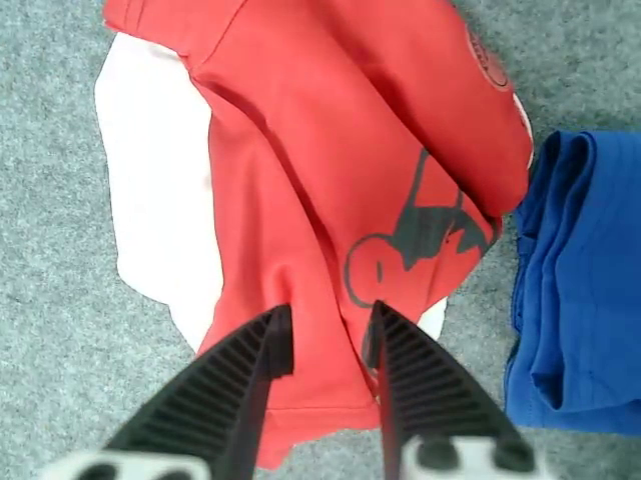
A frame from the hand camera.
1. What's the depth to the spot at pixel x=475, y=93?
Approximately 182mm
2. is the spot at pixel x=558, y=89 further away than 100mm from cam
Yep
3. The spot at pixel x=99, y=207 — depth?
Approximately 250mm
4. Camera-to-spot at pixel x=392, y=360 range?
Approximately 104mm
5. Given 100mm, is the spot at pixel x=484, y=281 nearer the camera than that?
Nope
